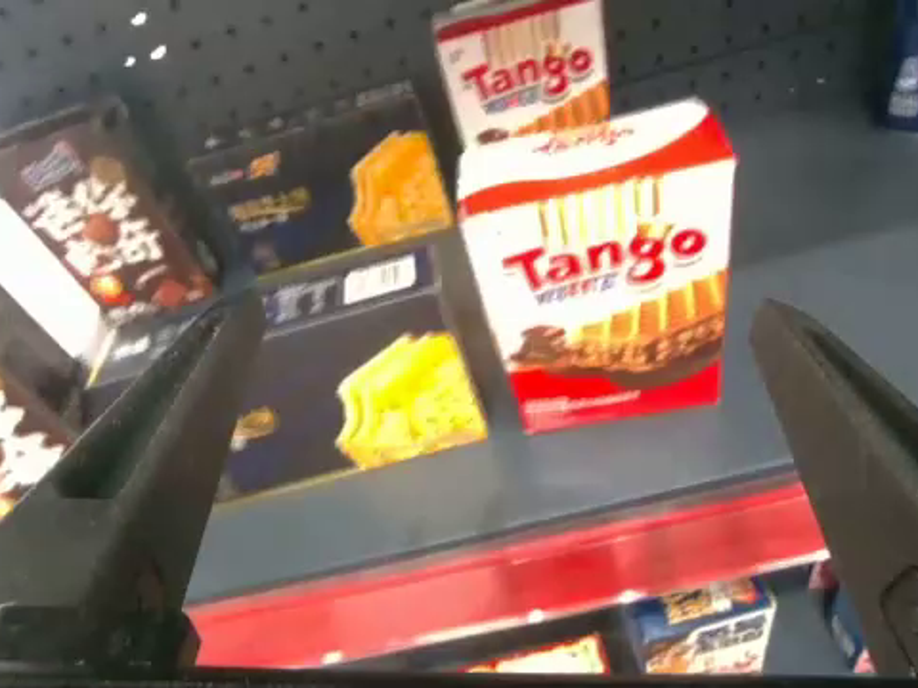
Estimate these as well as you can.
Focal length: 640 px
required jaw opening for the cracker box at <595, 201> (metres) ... 0.097
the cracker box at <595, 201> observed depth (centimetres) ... 22.7
